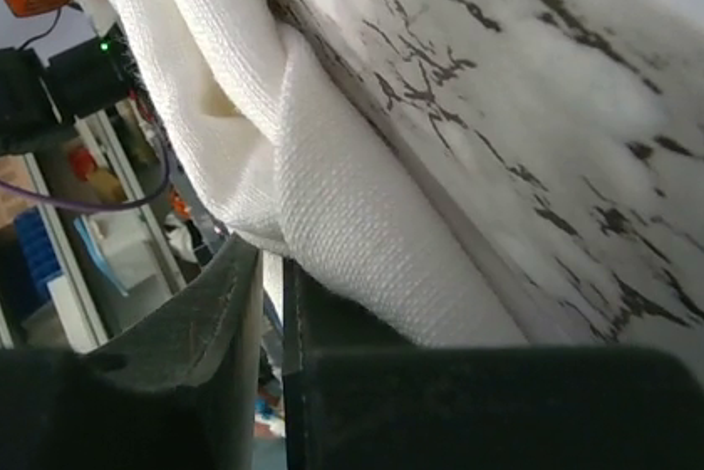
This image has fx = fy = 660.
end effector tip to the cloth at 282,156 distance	5.7 cm
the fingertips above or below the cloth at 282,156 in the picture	below
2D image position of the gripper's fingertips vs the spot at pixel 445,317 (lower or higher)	higher
